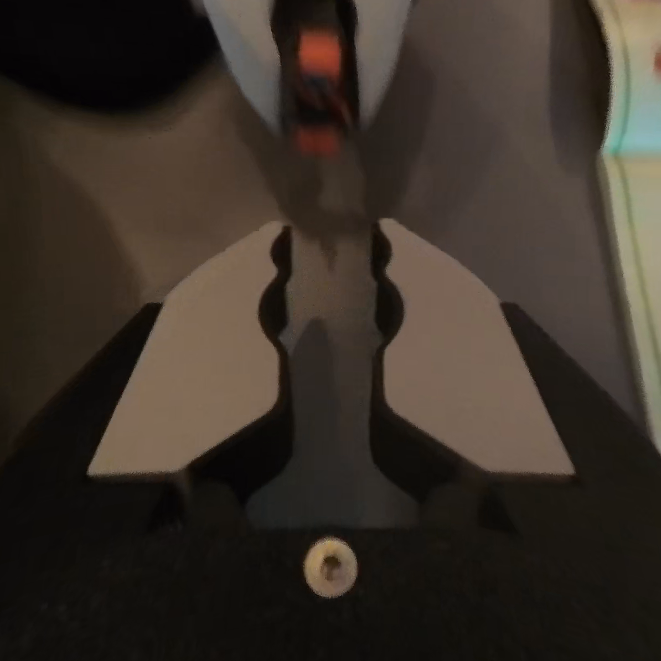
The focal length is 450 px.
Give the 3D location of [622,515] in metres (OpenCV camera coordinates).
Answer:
(0.038, 0.023, 0.063)

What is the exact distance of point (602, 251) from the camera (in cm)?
20.0

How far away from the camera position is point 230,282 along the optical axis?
0.326 ft

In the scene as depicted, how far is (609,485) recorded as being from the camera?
0.07 metres

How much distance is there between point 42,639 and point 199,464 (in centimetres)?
2.3

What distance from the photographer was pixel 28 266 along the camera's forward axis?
8.02 inches

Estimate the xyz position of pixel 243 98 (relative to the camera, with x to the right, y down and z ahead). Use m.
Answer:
(-0.046, -0.122, 0.215)

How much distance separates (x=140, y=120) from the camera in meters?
0.21

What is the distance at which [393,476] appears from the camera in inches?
3.20

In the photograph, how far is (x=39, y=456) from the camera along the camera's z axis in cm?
6.9

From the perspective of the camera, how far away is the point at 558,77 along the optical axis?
21.3cm

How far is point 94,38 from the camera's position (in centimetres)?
20.4

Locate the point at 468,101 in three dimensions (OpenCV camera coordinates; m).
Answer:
(0.071, -0.119, 0.212)

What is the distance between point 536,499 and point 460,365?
2.4 centimetres
